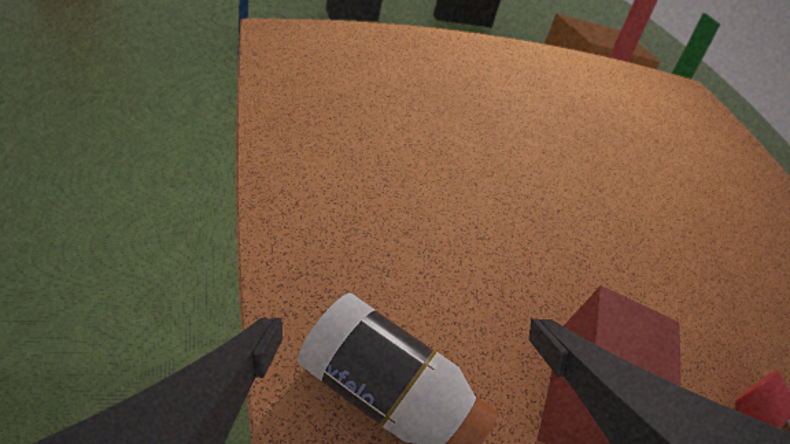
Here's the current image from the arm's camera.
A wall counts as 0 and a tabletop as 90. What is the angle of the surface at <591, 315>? 1 degree
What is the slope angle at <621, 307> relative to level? 0 degrees
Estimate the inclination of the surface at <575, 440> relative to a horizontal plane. 90 degrees
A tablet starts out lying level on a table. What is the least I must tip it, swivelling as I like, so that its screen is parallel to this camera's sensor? 44 degrees
